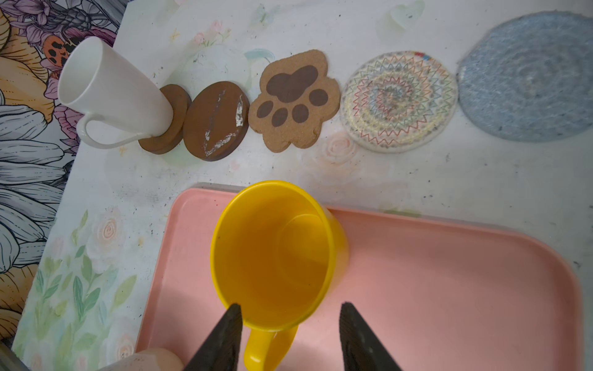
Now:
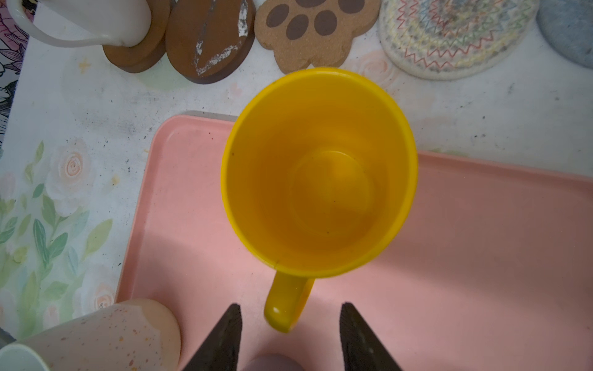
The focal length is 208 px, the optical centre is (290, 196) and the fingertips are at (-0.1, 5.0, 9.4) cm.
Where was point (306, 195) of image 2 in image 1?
[290, 252]
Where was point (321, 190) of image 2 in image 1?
[301, 247]
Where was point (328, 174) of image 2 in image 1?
[306, 233]
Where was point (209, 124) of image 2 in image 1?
[214, 194]
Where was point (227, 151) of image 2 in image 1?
[214, 236]
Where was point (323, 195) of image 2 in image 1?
[303, 252]
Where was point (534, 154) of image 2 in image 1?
[474, 211]
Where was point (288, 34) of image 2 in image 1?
[273, 123]
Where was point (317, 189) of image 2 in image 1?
[299, 246]
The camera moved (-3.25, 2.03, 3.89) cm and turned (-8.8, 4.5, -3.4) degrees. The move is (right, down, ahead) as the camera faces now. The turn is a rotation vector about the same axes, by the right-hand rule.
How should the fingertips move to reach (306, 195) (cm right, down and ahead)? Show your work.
In image 1: (290, 252)
Lens distortion: small
Corrected for the turn = (290, 252) rotated by (8.8, -4.5, 3.4) degrees = (272, 218)
Disparity in x = 272 - 306 = -34 px
Pixels from centre = 272 - 290 = -18 px
Depth = (focal length * move right - pixels from centre * move ahead) / disparity = (208 * (-3.25) - (-18) * 3.89) / (-34) = (-676 - (-70.02)) / (-34) = -605.98 / (-34) = 17.8 cm
Right of the camera = (x - centre x) * depth / focal length = (306 - 290) * 17.8 / 208 = 1.4 cm
Down from the camera = (y - centre y) * depth / focal length = (195 - 196) * 17.8 / 208 = -0.1 cm
From the fingertips = (right, down, depth) - fingertips = (1.4, -0.1, 17.8) - (-0.1, 5.0, 9.4) = (1.5, -5.1, 8.4) cm
Is that point where the fingertips would close? no
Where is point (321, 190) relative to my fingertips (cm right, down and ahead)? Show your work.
In image 1: (301, 247)
Lens distortion: small
Corrected for the turn = (301, 247) rotated by (8.8, -4.5, 3.4) degrees = (283, 214)
Disparity in x = 283 - 321 = -38 px
Pixels from centre = 283 - 290 = -7 px
Depth = (focal length * move right - pixels from centre * move ahead) / disparity = (208 * (-3.25) - (-7) * 3.89) / (-38) = (-676 - (-27.23)) / (-38) = -648.77 / (-38) = 17.1 cm
Right of the camera = (x - centre x) * depth / focal length = (321 - 290) * 17.1 / 208 = 2.5 cm
Down from the camera = (y - centre y) * depth / focal length = (190 - 196) * 17.1 / 208 = -0.5 cm
From the fingertips = (right, down, depth) - fingertips = (2.5, -0.5, 17.1) - (-0.1, 5.0, 9.4) = (2.6, -5.5, 7.7) cm
Is that point where the fingertips would close? no
